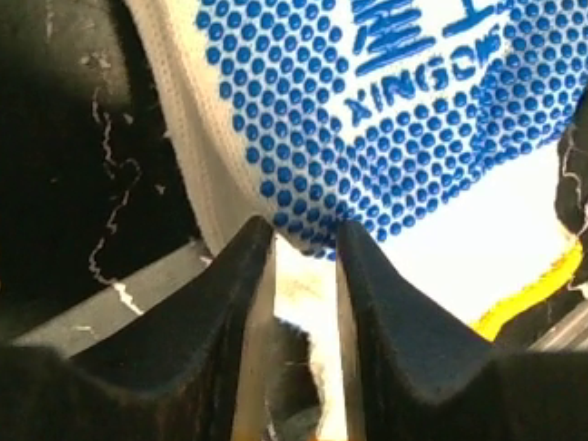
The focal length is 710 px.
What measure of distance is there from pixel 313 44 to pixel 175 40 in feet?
0.095

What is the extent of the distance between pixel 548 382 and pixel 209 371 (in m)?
0.046

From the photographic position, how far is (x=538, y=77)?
0.166 meters

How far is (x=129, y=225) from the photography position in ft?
0.471

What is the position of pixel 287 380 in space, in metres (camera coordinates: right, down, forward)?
(-0.002, 0.041, 0.192)

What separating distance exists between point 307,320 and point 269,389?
0.035 m

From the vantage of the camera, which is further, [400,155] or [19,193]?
[400,155]

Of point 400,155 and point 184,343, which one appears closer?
point 184,343

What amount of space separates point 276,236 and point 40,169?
46 mm

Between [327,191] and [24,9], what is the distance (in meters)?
0.067

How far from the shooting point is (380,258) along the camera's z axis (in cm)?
11.7

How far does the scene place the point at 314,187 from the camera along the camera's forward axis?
0.145 m

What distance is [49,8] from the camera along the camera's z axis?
4.55 inches

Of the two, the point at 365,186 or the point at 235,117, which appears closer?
the point at 235,117

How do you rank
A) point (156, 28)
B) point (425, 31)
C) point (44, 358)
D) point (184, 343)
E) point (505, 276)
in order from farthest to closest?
point (505, 276)
point (425, 31)
point (156, 28)
point (184, 343)
point (44, 358)

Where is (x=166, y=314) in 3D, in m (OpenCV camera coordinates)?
(-0.016, 0.012, 0.094)

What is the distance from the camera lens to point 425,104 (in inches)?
6.04

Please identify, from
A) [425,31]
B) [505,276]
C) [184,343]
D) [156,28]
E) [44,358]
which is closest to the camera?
[44,358]

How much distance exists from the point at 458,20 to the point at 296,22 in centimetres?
4.1

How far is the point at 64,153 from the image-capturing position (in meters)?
0.129

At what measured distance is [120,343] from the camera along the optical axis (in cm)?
8.3

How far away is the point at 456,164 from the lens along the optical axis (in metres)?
0.161

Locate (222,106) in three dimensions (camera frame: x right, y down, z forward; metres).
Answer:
(-0.013, -0.021, 0.128)
